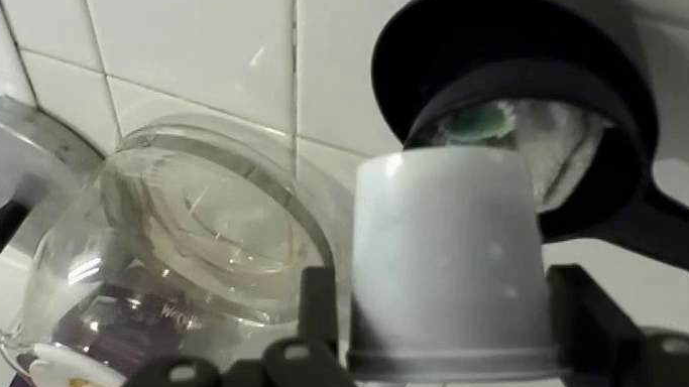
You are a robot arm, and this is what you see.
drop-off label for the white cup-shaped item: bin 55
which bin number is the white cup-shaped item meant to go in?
it's meant to go in bin 55.

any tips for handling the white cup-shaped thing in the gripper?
grip it gently, don't crush it

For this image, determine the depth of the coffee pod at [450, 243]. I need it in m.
0.158 metres

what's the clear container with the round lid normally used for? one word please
storage

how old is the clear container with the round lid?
i can't tell its age from the photo.

